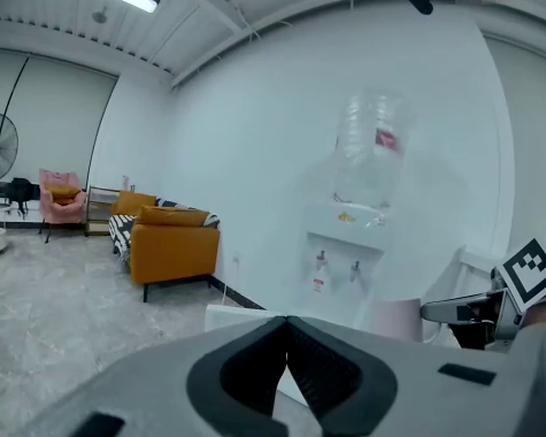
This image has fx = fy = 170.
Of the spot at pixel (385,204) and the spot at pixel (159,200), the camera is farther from the spot at pixel (159,200).
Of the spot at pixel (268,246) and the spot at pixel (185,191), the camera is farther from the spot at pixel (185,191).
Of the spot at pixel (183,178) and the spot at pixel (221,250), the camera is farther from the spot at pixel (183,178).
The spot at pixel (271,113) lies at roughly 126 cm from the camera.
